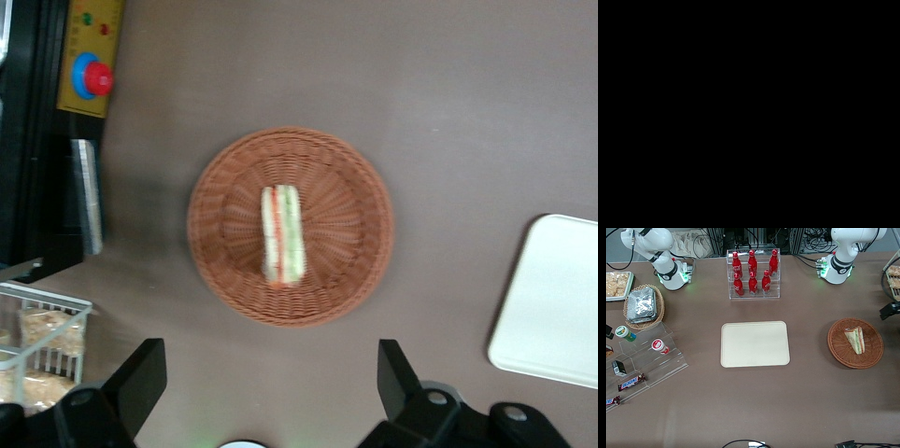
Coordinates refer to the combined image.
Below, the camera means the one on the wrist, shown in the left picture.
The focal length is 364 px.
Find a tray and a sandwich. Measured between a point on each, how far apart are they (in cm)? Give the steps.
Tray: at (550, 299), depth ≈ 56.5 cm
Sandwich: at (282, 235), depth ≈ 48.9 cm
Difference across the image ≈ 42.9 cm
Depth difference = 56.5 − 48.9 = 7.6 cm
Straight-line distance = √(difference across the image² + depth difference²) = √(42.9² + 7.6²) = 43.6 cm
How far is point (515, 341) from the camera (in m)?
0.583
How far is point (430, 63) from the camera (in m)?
0.508
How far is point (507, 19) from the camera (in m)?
0.491
